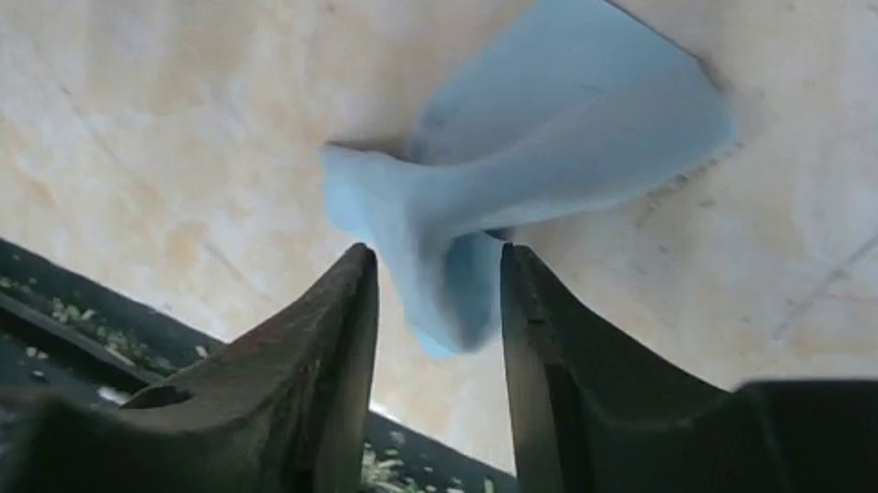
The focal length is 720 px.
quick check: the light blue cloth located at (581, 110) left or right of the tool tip right
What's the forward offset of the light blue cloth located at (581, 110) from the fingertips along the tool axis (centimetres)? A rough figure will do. 4
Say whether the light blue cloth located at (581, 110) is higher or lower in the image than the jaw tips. higher
